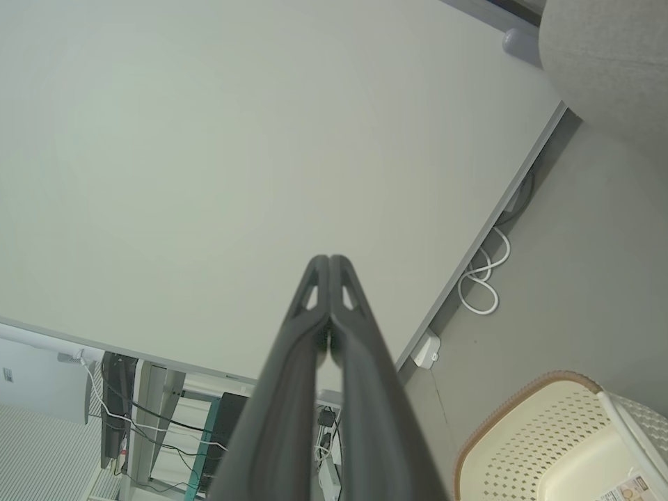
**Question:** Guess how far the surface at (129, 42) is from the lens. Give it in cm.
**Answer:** 55.2

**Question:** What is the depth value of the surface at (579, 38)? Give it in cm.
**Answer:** 27.1

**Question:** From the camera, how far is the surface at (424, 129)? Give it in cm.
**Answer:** 65.0

